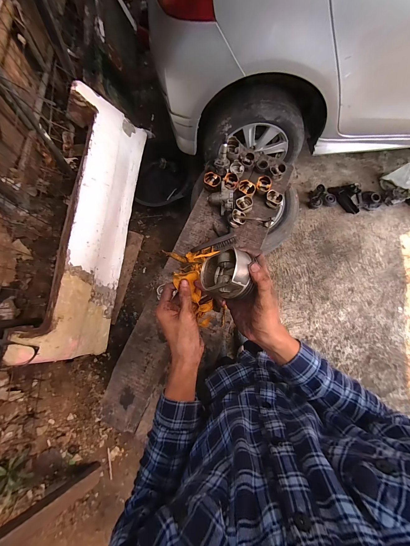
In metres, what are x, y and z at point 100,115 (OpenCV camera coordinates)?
(-0.538, -0.810, 1.159)

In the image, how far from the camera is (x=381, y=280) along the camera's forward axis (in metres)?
1.436

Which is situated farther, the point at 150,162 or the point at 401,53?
the point at 150,162

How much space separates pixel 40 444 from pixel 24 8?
2.064 metres

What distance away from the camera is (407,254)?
147.0 cm

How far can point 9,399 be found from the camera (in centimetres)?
104.2

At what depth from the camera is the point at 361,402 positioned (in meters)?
0.333

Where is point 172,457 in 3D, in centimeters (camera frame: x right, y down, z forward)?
(-4.8, 27.2, 33.3)

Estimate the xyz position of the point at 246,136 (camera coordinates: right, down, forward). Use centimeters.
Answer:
(22.2, -73.2, 120.8)

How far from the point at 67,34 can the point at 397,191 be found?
2.301 meters

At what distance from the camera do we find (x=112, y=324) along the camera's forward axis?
1282 mm

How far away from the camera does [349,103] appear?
1.095 meters

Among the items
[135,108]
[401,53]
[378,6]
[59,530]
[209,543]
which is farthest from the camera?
[135,108]

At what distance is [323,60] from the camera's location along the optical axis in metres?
0.876

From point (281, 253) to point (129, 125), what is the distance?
1.212m

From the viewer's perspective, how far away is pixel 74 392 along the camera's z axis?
1.226 meters

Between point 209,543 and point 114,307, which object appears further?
point 114,307

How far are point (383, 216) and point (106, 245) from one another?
5.818 ft

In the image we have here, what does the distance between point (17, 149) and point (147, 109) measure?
919mm

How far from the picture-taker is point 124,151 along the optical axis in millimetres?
1274

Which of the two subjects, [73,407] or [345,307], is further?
[345,307]

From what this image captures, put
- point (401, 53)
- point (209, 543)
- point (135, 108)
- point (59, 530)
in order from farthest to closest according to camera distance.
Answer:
point (135, 108) → point (59, 530) → point (401, 53) → point (209, 543)

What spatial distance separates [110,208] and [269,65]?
3.140ft
